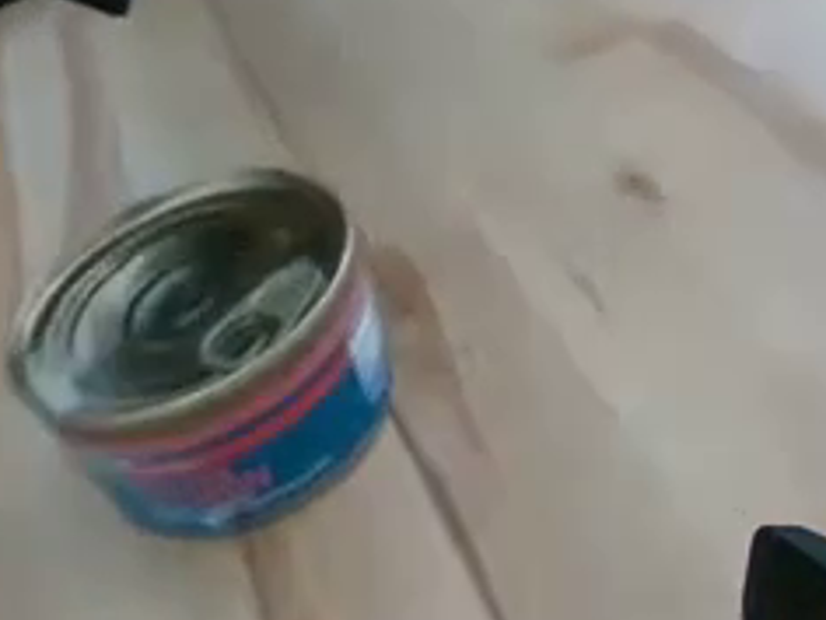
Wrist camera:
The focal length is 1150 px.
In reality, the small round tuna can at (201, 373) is 0.08 meters wide.
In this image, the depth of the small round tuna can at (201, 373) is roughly 0.24 meters.
